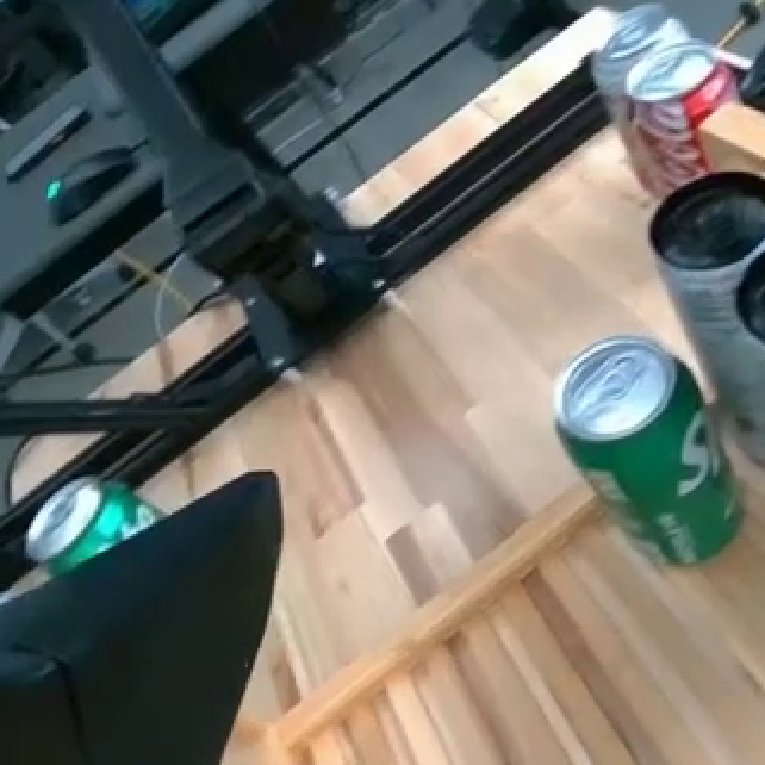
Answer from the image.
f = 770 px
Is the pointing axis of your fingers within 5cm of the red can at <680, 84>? No.
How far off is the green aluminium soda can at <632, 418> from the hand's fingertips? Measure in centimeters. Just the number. 21.2
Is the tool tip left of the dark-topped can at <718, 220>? Yes.
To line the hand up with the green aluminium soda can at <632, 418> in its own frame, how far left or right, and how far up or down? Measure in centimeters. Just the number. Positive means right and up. (4.7, -7.4)
